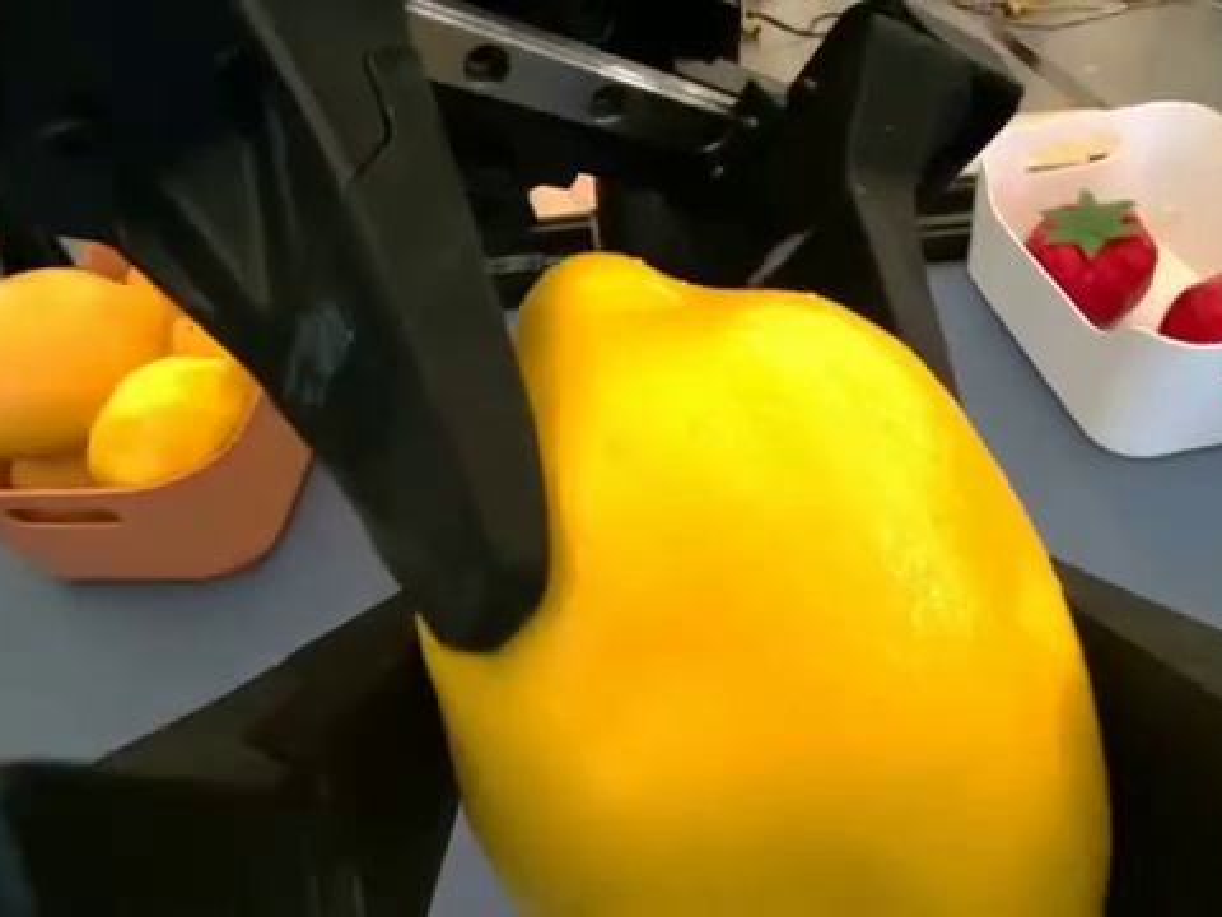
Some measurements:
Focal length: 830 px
Would a rightward swipe starting at the red strawberry at [1090, 243], as seen by the camera, head toward the yellow dimpled lemon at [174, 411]? Return JSON. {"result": "no"}
If the yellow dimpled lemon and the red strawberry at [1090, 243] traded places in a tray, with the red strawberry at [1090, 243] moving to where the yellow dimpled lemon is, which way in the image would the red strawberry at [1090, 243] move, right or left? Return JSON. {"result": "left"}
